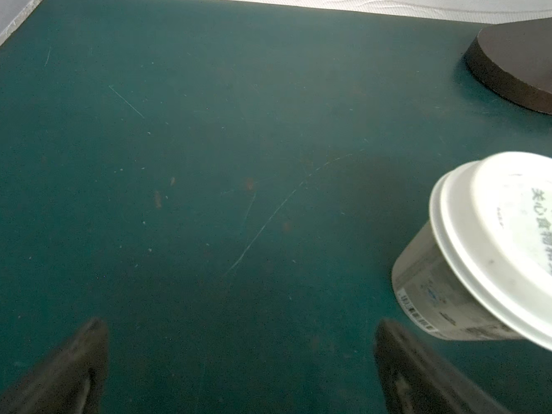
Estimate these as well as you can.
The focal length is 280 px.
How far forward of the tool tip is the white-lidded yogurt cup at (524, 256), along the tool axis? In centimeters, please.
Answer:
1.0
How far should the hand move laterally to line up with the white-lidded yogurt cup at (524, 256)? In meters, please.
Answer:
0.095 right
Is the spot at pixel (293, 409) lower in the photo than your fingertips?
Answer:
yes
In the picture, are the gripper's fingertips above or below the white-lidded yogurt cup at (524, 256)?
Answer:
below
